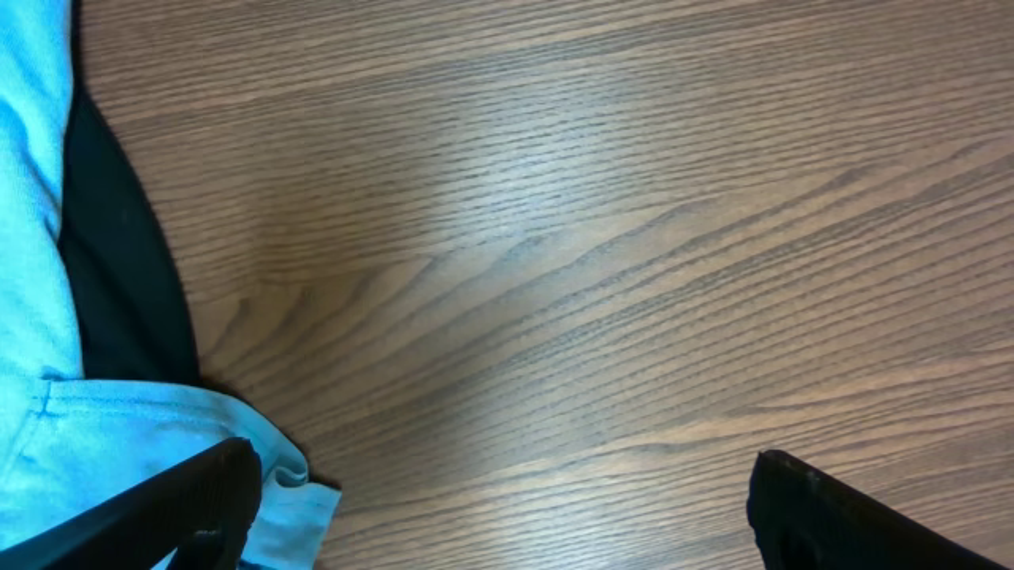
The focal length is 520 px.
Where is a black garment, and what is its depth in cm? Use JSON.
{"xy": [138, 347], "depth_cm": 23.1}
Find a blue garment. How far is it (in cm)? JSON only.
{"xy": [92, 433], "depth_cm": 22.0}
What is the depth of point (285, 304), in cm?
25.3
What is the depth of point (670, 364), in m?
0.28
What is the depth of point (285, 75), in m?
0.24
